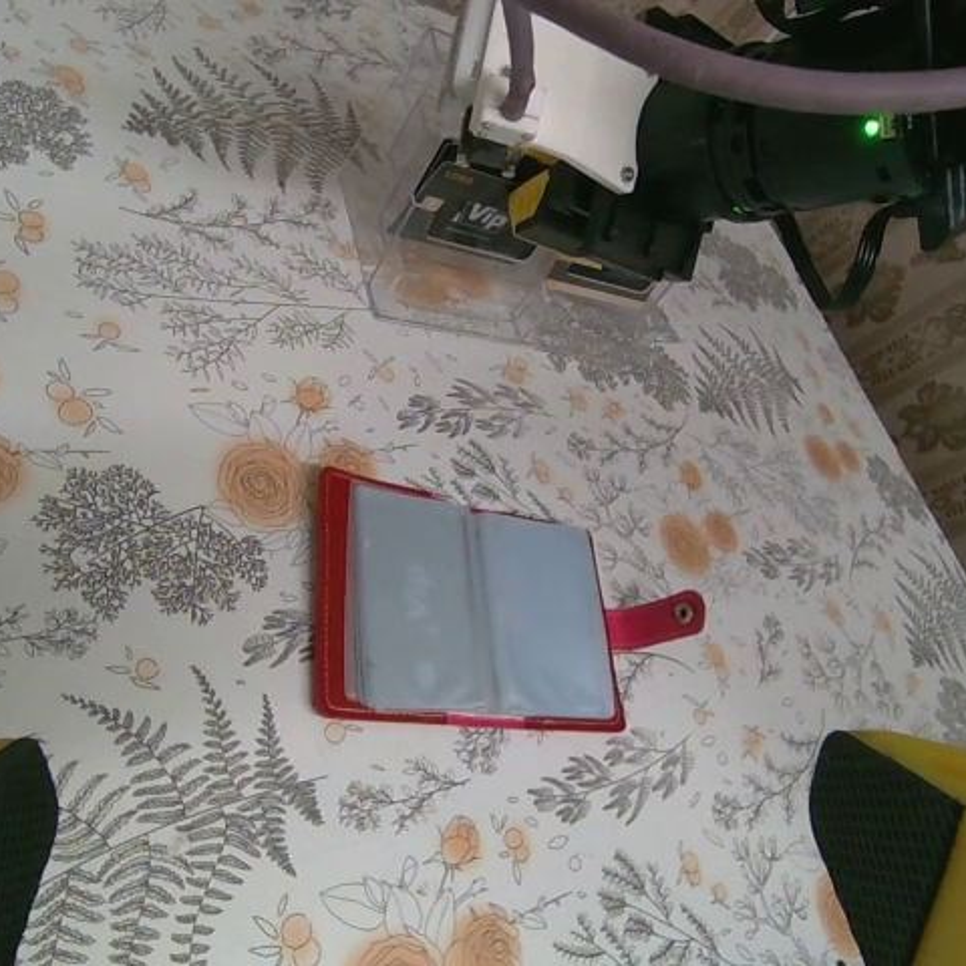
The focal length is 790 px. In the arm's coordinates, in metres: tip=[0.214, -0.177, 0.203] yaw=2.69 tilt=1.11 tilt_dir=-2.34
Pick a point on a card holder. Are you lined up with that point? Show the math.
Card holder: at (469, 624)
Where the gripper would land if lowered straight down: (90, 898)
Offset right in the image ≈ 0.132 m
Offset up in the image ≈ 0.110 m
Image right, in the arm's axes = (cos(yaw), sin(yaw)) = (cos(2.69), sin(2.69)) = (-0.900, 0.436)
Image up, in the arm's axes = (-sin(yaw), cos(yaw)) = (-0.436, -0.900)
Move = offset right · image right + offset up · image up = 0.132 · (-0.900, 0.436) + 0.110 · (-0.436, -0.900) = (-0.167, -0.041) m
Goal = tip + move = (0.214, -0.177) + (-0.167, -0.041) = (0.047, -0.218) m
Distance to move = √((-0.167)² + (-0.041)²) = 0.172 m
Lined up (within 0.02 m)? 0.172 ≥ 0.02, so no
